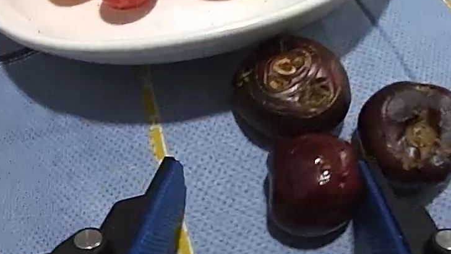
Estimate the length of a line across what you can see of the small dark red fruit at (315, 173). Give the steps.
Real span ≈ 3.2 cm
Edges: (315, 237), (316, 133)
Span in the image = √((316 - 315)² + (237 - 133)²) = 104 px
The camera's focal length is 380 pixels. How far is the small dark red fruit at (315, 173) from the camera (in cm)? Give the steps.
Depth = focal length · real span / span in the image = 380 · 3.2 / 104 = 11.7 cm
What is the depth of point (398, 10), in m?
0.18
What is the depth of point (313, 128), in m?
0.12
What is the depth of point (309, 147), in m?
0.11
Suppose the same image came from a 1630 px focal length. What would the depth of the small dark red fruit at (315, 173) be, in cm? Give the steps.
Depth = focal length · real span / span in the image = 1630 · 3.2 / 104 = 50.2 cm
